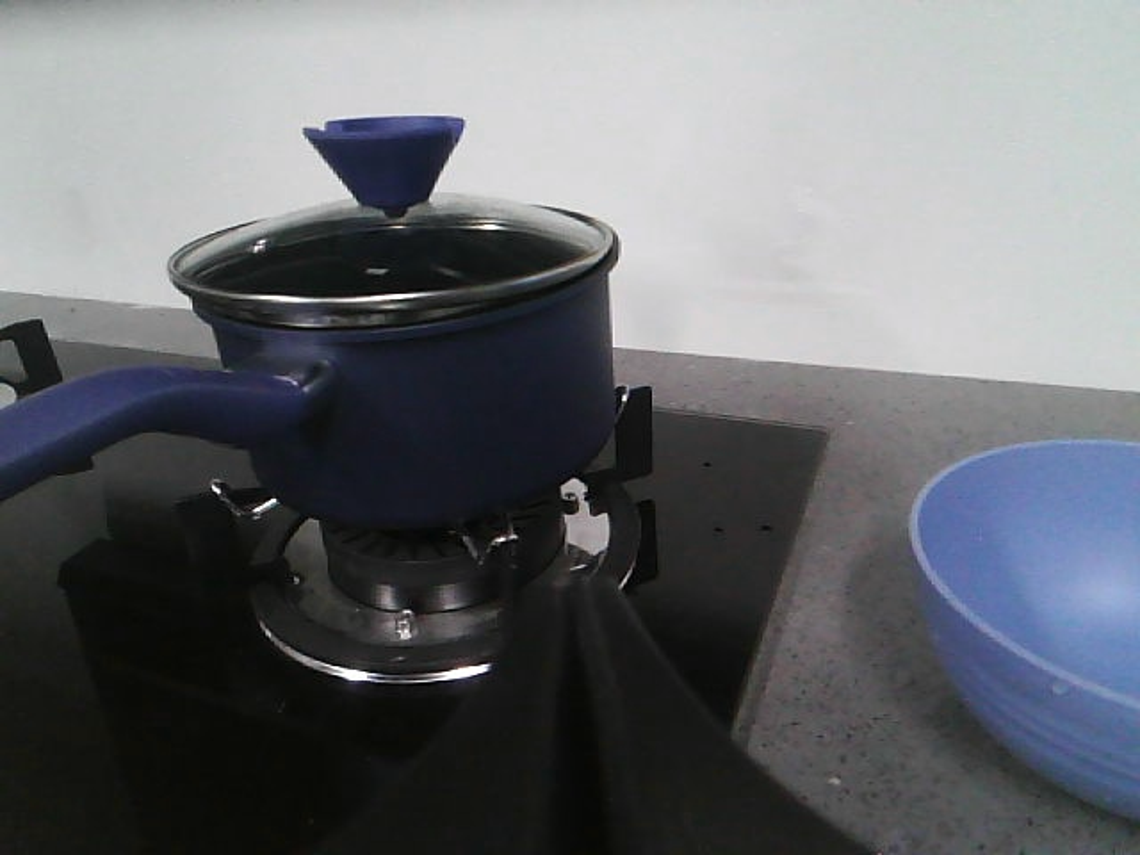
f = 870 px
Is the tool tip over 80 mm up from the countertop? Yep
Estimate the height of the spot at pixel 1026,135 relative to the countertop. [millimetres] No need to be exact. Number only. 145
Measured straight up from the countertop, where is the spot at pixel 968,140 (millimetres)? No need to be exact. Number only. 143
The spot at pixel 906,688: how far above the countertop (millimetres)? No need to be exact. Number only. 0
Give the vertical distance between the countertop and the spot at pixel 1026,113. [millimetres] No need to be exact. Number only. 157
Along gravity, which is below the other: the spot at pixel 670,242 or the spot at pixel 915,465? spot at pixel 915,465
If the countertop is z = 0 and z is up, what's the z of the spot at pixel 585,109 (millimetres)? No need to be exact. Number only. 166
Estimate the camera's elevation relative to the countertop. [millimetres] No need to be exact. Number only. 242
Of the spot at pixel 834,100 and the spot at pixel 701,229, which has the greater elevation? spot at pixel 834,100
